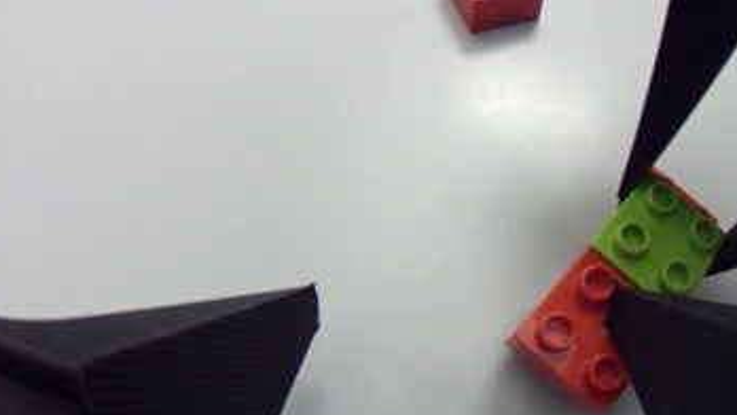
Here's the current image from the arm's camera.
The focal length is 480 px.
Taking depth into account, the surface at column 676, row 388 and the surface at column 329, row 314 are 10.1 centimeters apart.
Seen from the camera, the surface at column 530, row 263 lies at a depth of 14.2 centimeters.
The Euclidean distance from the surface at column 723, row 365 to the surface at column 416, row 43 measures 15.8 centimeters.
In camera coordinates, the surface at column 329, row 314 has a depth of 14.6 centimeters.
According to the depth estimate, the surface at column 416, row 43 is 18.1 centimeters from the camera.
